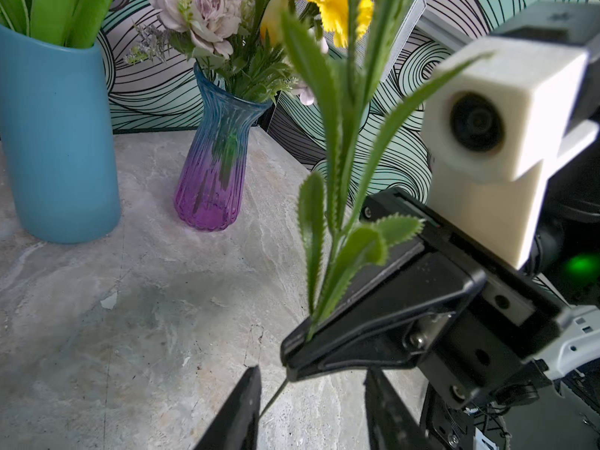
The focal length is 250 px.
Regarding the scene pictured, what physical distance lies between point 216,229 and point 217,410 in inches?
10.02

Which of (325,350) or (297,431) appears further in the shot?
(297,431)

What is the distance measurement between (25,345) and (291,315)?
293 mm

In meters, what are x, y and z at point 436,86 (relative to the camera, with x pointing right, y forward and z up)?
(0.039, 0.071, 0.037)

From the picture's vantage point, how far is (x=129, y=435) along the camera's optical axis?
243 mm

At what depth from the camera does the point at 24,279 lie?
0.969 ft

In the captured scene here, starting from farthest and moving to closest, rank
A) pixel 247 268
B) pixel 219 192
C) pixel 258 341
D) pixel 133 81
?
pixel 133 81, pixel 247 268, pixel 219 192, pixel 258 341

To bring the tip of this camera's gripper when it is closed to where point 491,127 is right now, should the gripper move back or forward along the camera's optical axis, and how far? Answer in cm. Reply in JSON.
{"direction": "back", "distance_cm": 2.3}

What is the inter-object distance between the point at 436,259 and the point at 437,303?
0.020 metres

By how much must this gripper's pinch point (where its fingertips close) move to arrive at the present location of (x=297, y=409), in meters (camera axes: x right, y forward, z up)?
(-0.008, 0.217, -0.163)

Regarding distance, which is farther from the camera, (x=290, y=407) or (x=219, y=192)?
(x=219, y=192)

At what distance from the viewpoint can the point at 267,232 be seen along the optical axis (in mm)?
506

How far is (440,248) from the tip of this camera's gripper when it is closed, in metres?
0.077

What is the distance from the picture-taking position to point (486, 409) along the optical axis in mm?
412

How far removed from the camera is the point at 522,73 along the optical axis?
0.205 ft

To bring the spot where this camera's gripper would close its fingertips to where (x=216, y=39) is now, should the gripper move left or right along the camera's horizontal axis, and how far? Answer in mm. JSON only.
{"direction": "left", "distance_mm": 82}

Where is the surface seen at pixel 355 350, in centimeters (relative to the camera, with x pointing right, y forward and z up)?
(2.5, 11.2, -5.3)

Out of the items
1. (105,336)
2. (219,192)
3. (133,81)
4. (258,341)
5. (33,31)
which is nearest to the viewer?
(33,31)

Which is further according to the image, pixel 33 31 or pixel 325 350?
pixel 33 31

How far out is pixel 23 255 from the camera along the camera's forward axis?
1.021ft

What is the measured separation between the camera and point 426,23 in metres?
0.522

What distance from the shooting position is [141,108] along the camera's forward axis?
56.1 centimetres

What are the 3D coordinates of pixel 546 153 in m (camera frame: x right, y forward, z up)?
(0.074, 0.073, 0.020)

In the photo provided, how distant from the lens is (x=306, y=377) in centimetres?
10.6

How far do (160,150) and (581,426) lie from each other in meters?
1.030

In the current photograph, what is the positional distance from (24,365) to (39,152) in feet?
0.626

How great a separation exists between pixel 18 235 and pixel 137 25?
0.379m
